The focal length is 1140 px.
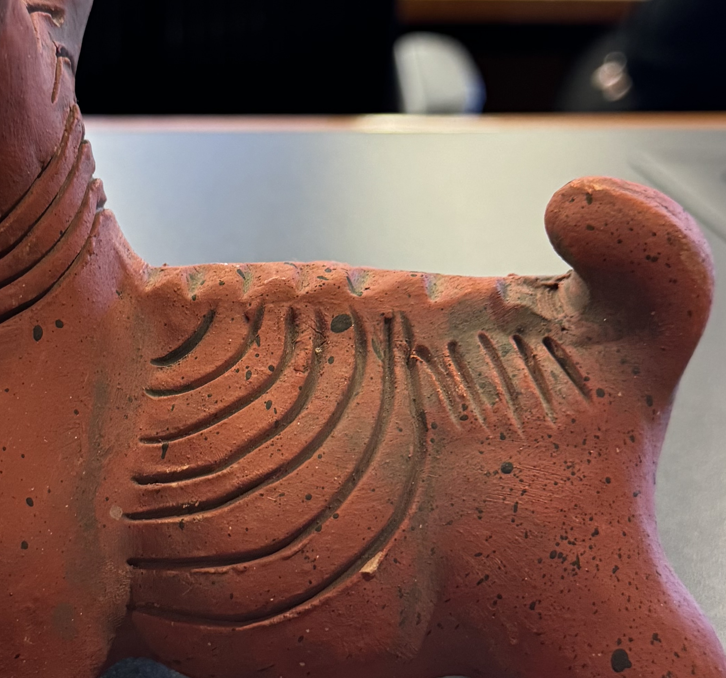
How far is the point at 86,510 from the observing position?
1.42ft

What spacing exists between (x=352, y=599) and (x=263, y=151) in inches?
26.6

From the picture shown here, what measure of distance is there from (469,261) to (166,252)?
9.1 inches

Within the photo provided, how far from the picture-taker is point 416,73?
1440mm

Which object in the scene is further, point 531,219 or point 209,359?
point 531,219

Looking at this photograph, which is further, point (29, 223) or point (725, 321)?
point (725, 321)

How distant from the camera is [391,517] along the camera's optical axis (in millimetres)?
440

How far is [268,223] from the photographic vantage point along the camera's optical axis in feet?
3.01

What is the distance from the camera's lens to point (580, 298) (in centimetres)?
46

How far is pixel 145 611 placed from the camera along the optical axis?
0.45 m

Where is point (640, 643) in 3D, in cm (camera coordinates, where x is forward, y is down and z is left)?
(46, 11, -10)

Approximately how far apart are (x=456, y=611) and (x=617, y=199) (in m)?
0.17

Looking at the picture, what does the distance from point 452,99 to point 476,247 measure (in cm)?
53

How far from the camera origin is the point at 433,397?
45 cm

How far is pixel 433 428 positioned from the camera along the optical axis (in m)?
0.45

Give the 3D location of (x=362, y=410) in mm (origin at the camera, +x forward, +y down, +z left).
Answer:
(442, 27, 1)

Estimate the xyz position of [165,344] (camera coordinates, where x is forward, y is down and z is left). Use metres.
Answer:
(0.45, 0.00, 0.08)

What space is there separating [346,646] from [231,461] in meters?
0.08

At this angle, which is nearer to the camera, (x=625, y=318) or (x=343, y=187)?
(x=625, y=318)

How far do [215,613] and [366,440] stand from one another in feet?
0.29

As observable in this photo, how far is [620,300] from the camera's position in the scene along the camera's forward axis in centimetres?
44
